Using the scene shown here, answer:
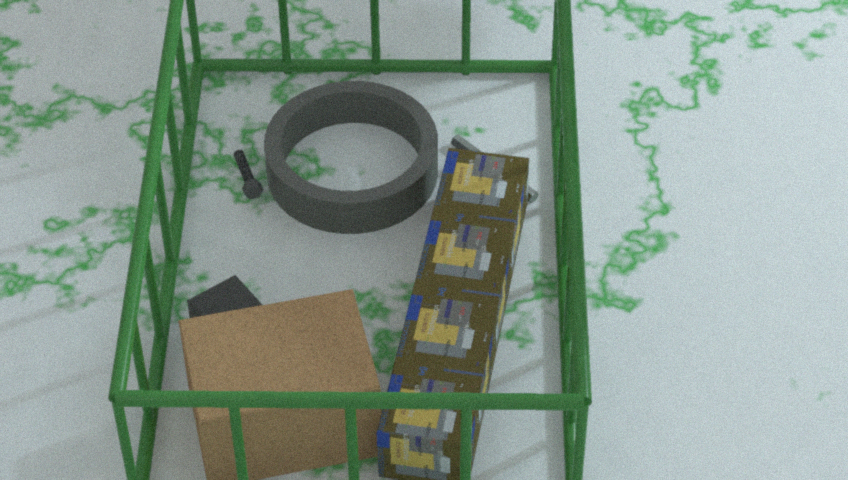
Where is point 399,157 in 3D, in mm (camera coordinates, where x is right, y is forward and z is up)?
(-14, 1097, 45)

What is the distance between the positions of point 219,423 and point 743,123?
1.214 ft

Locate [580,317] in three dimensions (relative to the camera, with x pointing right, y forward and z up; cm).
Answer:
(7.1, 89.8, -3.5)

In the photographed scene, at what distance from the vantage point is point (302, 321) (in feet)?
3.107

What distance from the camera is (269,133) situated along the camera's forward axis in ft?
3.530

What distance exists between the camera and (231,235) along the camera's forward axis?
3.471 feet

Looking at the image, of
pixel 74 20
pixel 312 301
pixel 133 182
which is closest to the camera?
pixel 312 301

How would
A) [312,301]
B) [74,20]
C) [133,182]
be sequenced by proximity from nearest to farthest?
[312,301]
[133,182]
[74,20]

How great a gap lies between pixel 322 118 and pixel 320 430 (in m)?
0.235

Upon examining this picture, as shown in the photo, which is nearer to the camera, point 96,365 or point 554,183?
point 96,365

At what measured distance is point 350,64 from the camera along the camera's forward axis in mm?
1136

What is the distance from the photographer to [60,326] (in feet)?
3.333

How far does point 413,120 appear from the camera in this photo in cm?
108.6

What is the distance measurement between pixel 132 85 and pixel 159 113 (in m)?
0.154

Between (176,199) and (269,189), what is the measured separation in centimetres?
5.1

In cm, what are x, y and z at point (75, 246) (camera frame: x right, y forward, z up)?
(-18.4, 105.3, -0.3)

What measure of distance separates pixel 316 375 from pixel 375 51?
0.874 feet

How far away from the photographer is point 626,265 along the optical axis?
3.417ft

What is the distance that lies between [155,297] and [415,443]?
0.501ft

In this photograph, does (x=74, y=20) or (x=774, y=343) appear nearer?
(x=774, y=343)

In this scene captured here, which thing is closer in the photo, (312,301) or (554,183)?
(312,301)

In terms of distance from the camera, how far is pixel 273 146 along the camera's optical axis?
1.069 meters

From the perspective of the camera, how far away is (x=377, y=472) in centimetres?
95.3
